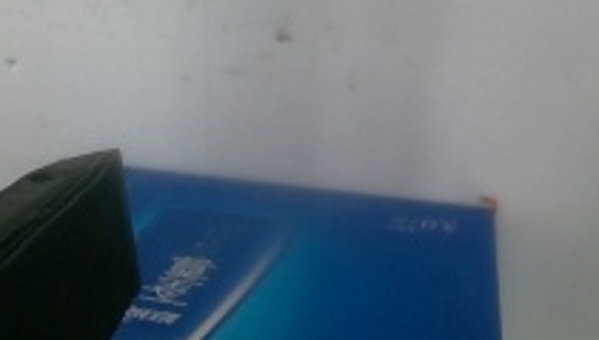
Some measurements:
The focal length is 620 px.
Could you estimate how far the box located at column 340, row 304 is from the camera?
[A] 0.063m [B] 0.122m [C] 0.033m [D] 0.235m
[D] 0.235m
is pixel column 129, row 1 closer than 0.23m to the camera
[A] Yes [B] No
[B] No
